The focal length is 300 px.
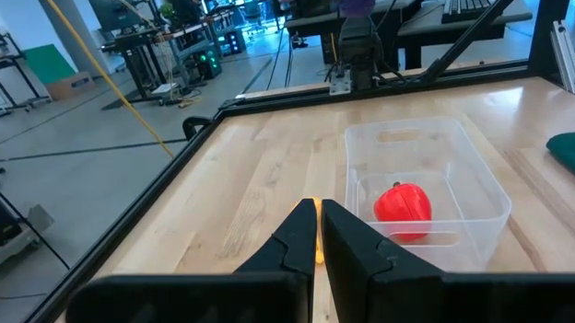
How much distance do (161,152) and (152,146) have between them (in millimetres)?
258

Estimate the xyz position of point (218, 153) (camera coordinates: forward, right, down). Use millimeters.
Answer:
(611, -140, -17)

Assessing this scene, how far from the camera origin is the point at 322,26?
109.6 cm

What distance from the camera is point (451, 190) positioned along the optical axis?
14.82 inches

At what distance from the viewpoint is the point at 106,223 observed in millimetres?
2051

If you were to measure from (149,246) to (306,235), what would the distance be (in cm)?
39.1

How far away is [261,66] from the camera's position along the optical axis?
4.984 meters

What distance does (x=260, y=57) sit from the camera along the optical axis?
545.8 cm

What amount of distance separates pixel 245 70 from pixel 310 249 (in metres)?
5.291

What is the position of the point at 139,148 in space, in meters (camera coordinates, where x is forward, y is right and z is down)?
(3.091, -1.524, -0.133)

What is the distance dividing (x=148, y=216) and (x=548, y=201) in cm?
52.9

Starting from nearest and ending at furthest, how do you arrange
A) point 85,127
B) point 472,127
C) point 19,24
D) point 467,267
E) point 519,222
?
point 467,267 → point 519,222 → point 472,127 → point 85,127 → point 19,24

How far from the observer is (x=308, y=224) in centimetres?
8.3

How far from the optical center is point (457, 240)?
0.262 meters

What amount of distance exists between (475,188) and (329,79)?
56.8cm

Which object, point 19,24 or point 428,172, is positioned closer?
point 428,172

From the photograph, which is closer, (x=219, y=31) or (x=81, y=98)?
(x=219, y=31)

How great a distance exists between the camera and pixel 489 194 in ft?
0.918

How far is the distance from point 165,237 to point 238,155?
0.713 feet

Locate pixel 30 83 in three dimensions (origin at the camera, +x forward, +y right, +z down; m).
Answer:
(5.334, -4.558, -1.391)

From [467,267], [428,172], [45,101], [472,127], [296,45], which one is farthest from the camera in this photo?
[45,101]

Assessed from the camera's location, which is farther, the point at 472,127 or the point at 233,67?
the point at 233,67

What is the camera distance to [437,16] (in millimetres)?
1031
